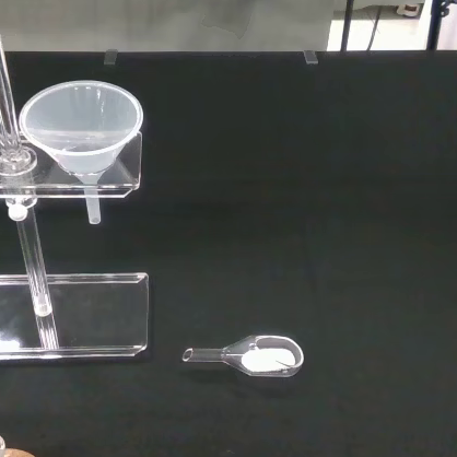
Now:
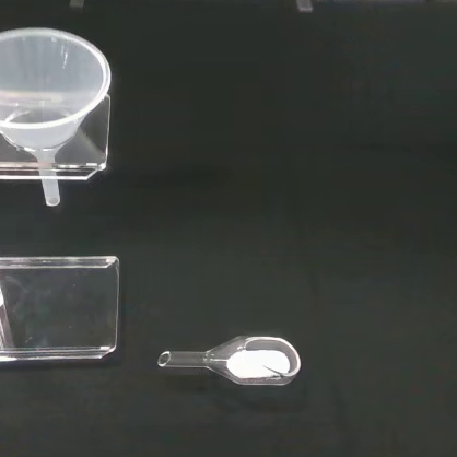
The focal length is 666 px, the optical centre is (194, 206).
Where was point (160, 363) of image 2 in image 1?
[184, 358]
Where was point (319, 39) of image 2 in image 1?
[324, 88]
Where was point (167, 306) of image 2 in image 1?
[190, 313]
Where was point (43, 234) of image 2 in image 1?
[83, 255]
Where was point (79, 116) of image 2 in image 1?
[117, 147]
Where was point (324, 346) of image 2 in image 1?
[326, 345]
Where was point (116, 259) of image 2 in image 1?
[146, 275]
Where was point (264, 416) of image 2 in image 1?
[273, 402]
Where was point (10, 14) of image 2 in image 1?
[52, 73]
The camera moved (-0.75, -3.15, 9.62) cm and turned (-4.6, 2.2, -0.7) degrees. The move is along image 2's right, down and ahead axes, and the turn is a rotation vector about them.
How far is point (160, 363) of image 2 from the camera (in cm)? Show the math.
Same point in image 1: (184, 358)
Lens distortion: small
With the camera's turn undone = (184, 358) rotated by (4.6, -2.2, 0.7) degrees = (157, 303)
Parallax in y = 303 - 363 = -60 px
Pixels from centre = 303 - 206 = 97 px
Depth = (focal length × move down - pixels from centre × move ahead) / parallax = (666 × (-3.15) - 97 × 9.62) / (-60) = (-2097.9 - 933.14) / (-60) = -3031.04 / (-60) = 50.5 cm
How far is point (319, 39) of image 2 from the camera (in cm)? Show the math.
Same point in image 1: (324, 88)
Lens distortion: small
With the camera's turn undone = (324, 88) rotated by (4.6, -2.2, 0.7) degrees = (301, 34)
Parallax in x = 301 - 319 = -18 px
Pixels from centre = 301 - 194 = 107 px
Depth = (focal length × move right - pixels from centre × move ahead) / parallax = (666 × (-0.75) - 107 × 9.62) / (-18) = (-499.5 - 1029.34) / (-18) = -1528.84 / (-18) = 84.9 cm
